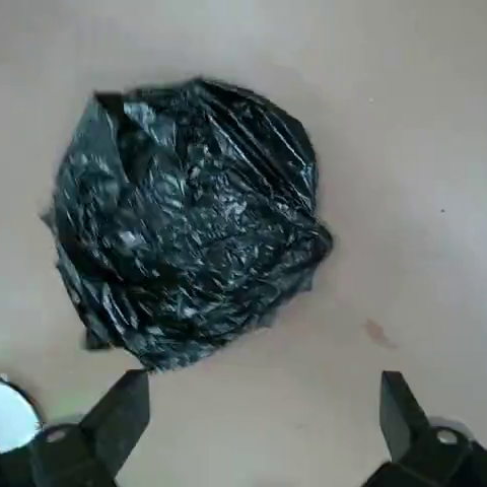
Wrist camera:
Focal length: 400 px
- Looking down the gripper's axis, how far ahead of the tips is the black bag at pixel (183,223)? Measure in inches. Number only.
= 14.0
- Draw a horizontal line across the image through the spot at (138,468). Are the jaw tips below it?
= no
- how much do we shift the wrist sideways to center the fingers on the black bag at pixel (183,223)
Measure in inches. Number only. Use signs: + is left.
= 5.2
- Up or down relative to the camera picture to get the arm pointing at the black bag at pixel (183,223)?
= up
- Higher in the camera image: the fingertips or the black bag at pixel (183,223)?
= the black bag at pixel (183,223)
